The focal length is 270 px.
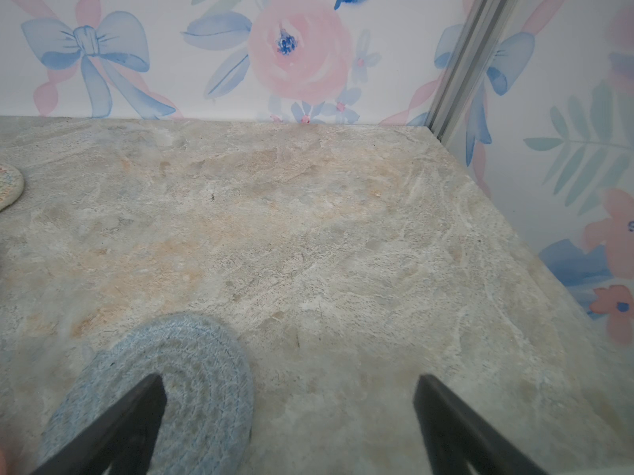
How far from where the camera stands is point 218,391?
0.511 ft

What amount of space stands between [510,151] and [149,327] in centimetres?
43.7

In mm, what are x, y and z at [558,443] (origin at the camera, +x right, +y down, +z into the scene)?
(140, 112, 169)

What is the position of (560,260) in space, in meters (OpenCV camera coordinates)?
(0.262, 0.023, 0.315)

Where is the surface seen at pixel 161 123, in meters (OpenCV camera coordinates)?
(-0.217, -0.147, 0.352)

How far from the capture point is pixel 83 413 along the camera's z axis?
0.137 m

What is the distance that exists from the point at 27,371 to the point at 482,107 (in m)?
0.540

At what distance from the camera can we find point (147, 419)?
80mm

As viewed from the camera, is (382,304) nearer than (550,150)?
Yes

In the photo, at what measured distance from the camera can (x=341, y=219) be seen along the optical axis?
272 mm

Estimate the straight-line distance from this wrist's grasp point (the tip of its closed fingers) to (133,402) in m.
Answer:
0.051

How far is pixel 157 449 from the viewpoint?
133 millimetres

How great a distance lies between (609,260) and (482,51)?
28.5cm

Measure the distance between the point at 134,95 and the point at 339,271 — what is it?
1.216 ft

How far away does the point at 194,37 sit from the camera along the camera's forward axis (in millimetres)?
329

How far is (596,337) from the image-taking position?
224 mm

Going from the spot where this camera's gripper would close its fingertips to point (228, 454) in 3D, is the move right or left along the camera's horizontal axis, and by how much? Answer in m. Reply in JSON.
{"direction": "left", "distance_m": 0.039}

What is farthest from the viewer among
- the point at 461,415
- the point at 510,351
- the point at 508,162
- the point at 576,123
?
the point at 508,162

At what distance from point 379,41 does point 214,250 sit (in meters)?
0.346

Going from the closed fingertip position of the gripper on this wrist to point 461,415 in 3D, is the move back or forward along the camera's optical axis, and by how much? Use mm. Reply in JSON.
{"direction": "back", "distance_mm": 19}

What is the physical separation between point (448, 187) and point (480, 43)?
0.208 m

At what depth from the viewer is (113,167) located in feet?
0.915

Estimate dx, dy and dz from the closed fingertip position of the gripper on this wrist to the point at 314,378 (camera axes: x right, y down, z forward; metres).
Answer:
(0.006, 0.033, 0.075)

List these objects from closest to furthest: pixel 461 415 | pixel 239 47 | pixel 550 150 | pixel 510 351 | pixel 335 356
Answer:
pixel 461 415, pixel 335 356, pixel 510 351, pixel 550 150, pixel 239 47

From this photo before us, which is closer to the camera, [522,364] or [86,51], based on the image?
[522,364]

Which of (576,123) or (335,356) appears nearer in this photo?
(335,356)

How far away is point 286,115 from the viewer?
1.356 feet
